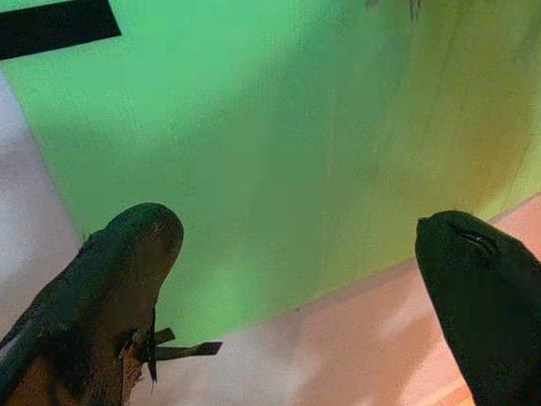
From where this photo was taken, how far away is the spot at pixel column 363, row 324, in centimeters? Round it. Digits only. 47
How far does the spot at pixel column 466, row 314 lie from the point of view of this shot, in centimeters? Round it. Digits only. 8
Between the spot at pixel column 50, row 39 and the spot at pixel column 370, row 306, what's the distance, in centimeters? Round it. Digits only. 40
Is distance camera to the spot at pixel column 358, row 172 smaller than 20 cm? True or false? False.
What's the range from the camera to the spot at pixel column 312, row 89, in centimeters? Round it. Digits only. 25
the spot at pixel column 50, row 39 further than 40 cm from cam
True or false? False.
